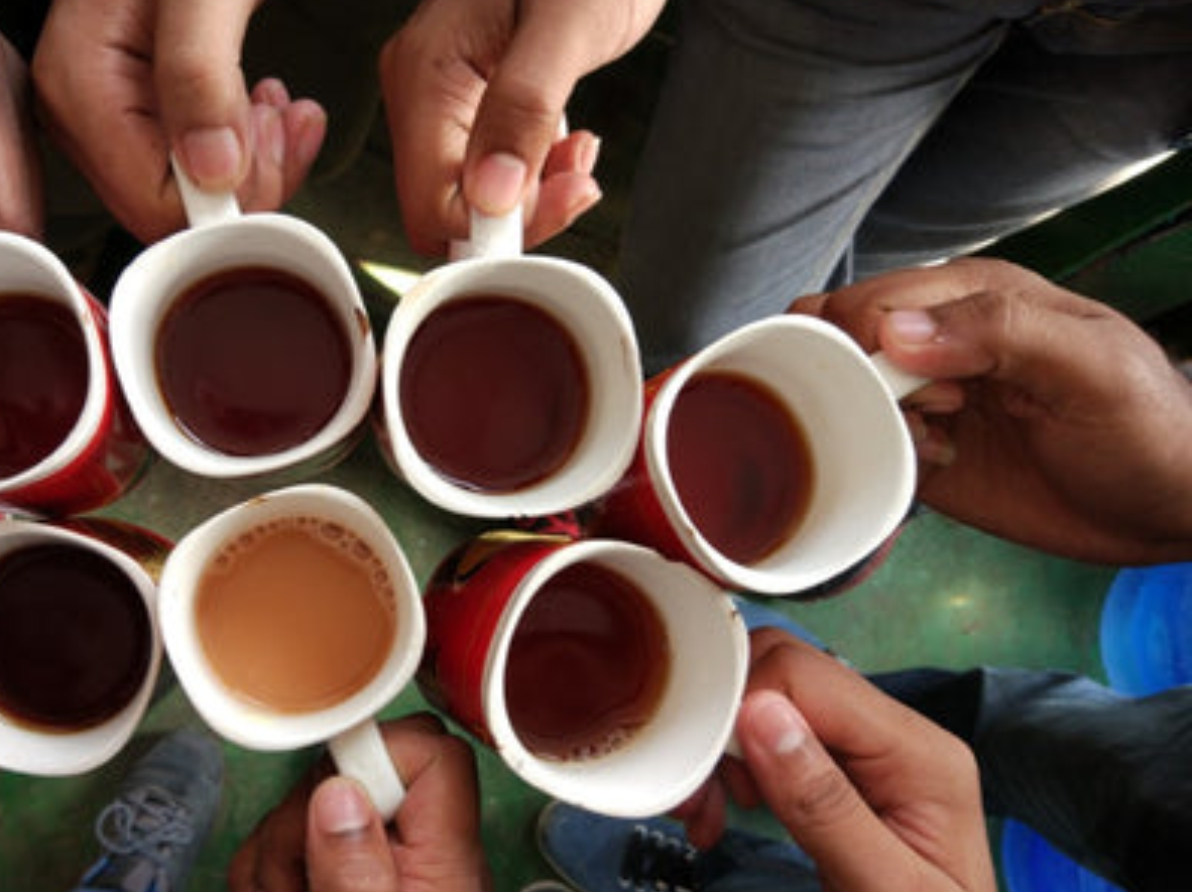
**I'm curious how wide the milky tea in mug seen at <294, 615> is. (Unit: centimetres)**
~6.8 centimetres

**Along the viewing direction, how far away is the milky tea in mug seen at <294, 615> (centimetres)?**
~36.2 centimetres

